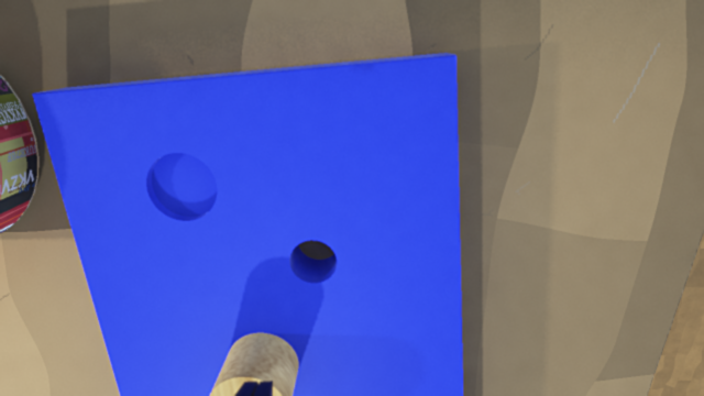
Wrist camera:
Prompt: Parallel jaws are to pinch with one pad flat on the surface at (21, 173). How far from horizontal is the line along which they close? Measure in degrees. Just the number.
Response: 0

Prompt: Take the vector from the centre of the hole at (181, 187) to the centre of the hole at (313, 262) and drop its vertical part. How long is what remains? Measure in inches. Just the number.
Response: 2.1

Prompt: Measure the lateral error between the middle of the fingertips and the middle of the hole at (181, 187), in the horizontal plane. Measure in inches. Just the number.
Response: 2.1

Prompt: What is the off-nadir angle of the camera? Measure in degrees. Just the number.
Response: 19

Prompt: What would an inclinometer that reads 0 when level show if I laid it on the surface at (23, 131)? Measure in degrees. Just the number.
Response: 90

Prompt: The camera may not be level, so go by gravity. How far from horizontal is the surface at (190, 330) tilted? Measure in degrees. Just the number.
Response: 0

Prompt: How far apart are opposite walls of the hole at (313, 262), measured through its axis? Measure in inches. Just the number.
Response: 0.7

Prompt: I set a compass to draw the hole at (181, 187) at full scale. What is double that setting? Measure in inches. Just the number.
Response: 1.0

